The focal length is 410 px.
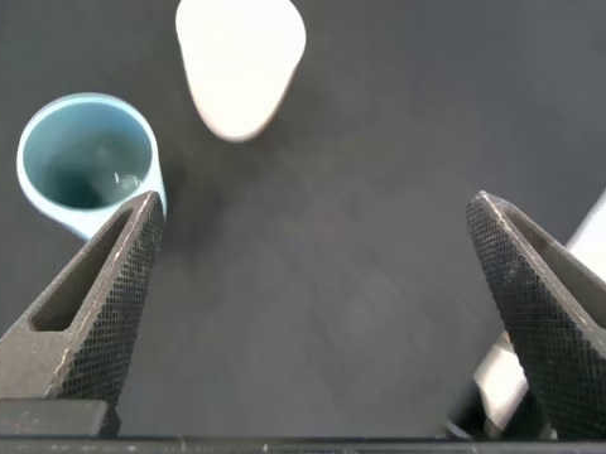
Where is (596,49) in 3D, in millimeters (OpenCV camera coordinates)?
(306, -185, 442)

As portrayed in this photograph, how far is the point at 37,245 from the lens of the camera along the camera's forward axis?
278 mm

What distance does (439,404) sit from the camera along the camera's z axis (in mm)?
310

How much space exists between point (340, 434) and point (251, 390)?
0.070 m

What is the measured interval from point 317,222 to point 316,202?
17 mm

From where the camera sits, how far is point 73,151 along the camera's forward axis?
23.9 centimetres

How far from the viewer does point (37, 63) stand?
308mm

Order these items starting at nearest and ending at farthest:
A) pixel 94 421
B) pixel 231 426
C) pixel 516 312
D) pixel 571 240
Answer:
1. pixel 94 421
2. pixel 516 312
3. pixel 231 426
4. pixel 571 240

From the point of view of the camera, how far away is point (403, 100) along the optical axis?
0.373m

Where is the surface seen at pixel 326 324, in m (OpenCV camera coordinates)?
(0.017, 0.073, 0.306)

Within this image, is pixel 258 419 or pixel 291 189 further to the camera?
pixel 291 189

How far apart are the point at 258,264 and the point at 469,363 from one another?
18.0 cm

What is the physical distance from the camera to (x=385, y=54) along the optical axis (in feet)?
1.255

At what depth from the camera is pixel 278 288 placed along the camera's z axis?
12.04 inches

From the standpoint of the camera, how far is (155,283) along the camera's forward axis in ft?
0.948

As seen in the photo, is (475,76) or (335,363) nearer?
(335,363)

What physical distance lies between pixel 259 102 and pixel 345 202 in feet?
0.358

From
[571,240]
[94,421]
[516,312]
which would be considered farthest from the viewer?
[571,240]

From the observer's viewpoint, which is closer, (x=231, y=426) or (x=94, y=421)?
(x=94, y=421)

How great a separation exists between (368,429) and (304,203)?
0.173m

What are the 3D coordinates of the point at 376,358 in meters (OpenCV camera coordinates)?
(0.055, 0.098, 0.308)

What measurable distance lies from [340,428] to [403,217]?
16.8 cm

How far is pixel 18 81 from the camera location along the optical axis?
0.301 meters
